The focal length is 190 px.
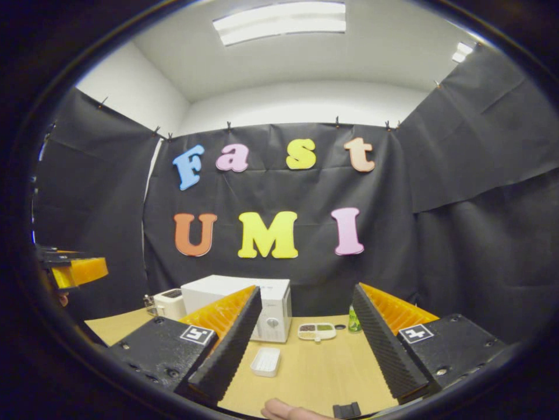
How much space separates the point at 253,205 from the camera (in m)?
1.158

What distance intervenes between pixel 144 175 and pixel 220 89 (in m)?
1.762

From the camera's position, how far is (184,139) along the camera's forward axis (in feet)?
3.894

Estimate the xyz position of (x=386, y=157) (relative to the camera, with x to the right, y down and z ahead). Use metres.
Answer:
(0.688, -0.396, 1.028)

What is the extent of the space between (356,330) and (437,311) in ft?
1.563

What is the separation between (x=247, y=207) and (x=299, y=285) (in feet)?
2.019

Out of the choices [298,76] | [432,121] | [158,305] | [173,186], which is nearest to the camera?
[158,305]

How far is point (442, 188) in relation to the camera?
63.7 cm

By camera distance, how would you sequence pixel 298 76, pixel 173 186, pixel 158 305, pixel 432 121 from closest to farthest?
pixel 158 305 < pixel 432 121 < pixel 173 186 < pixel 298 76

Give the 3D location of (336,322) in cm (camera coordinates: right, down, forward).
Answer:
(25.7, 62.1, 71.4)

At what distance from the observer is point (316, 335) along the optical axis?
59.1 centimetres

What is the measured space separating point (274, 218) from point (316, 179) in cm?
37.9

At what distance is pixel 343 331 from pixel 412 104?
256.3cm

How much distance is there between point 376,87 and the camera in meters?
1.604

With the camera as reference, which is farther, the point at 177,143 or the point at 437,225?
the point at 177,143

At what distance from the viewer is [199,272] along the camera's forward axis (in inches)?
40.90

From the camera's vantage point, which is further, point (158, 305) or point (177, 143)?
point (177, 143)

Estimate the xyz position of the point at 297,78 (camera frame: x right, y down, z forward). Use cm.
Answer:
(15.8, -190.6, 179.9)

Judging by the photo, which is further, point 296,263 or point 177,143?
point 177,143

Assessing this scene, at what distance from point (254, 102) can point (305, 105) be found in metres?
0.576

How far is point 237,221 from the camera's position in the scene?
1136 mm

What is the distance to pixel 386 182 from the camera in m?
1.004

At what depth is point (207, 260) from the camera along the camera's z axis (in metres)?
1.061
